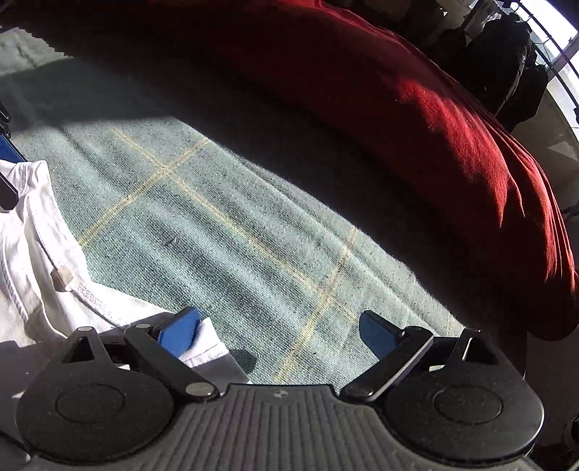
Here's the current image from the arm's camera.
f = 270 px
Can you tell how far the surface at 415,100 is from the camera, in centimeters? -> Looks like 23.4 centimeters.
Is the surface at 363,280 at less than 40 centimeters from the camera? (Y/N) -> Y
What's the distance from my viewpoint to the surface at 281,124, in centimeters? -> Maybe 27.4 centimeters.
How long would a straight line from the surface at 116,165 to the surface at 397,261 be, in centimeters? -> My estimate is 26.7 centimeters.
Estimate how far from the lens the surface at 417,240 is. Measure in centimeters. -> Close to 27.5 centimeters.
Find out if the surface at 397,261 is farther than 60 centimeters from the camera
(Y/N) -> N
